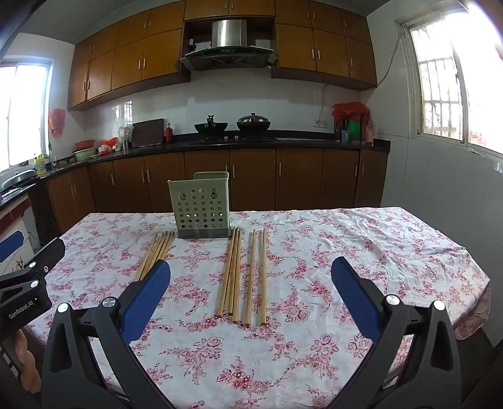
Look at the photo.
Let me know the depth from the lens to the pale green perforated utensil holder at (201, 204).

roughly 40.3 centimetres

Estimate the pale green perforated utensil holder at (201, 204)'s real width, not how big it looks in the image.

roughly 12.6 centimetres

